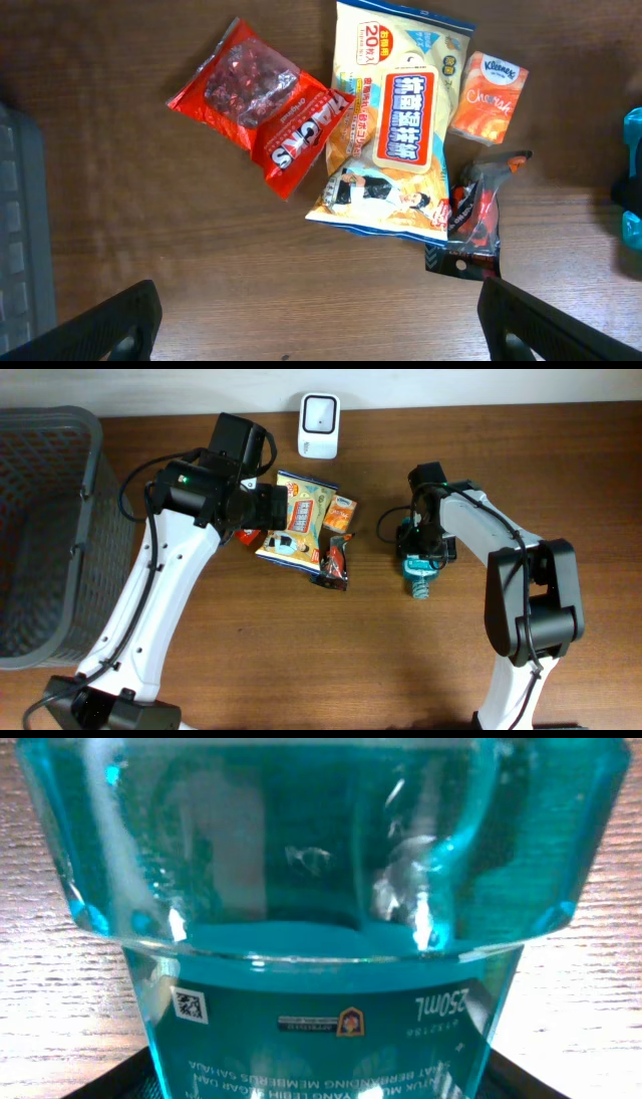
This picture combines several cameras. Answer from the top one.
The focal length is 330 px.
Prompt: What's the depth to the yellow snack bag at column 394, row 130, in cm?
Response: 29.2 centimetres from the camera.

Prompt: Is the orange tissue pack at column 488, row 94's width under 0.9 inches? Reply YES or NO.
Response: NO

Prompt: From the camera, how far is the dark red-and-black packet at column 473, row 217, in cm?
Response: Looks like 29.5 centimetres.

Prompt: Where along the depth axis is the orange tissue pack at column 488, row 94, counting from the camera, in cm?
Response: Depth: 30.0 centimetres.

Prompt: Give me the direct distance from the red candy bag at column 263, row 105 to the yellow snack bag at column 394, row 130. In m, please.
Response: ~0.123 metres

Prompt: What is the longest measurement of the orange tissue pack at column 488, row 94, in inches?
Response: It measures roughly 3.1 inches.

